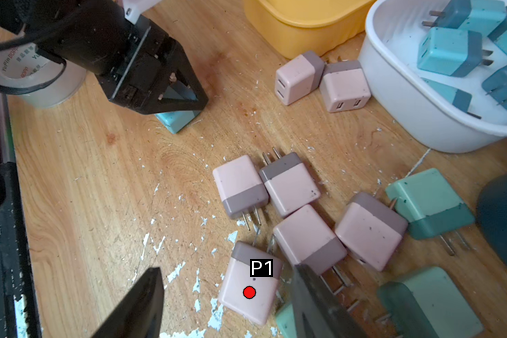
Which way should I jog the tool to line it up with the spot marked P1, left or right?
Pretty sure it's right.
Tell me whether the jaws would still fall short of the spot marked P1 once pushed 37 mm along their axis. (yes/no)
yes
